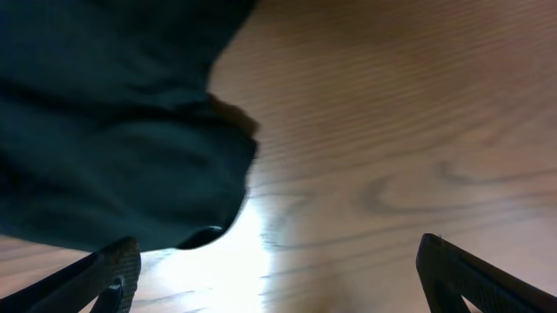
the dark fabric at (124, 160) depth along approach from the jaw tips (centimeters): 10.7
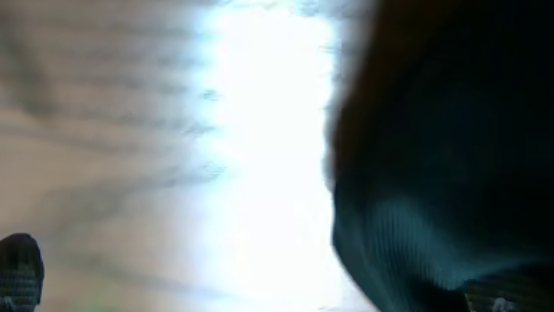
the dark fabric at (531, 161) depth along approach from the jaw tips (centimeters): 1.5
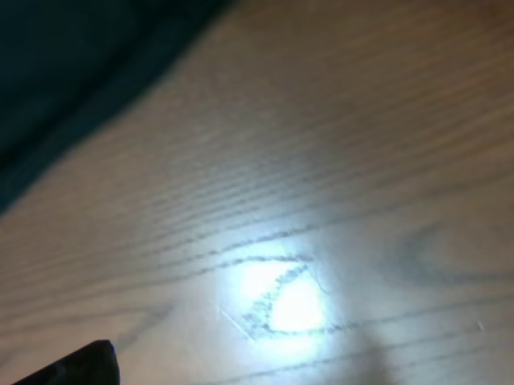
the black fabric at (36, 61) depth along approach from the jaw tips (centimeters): 13.8
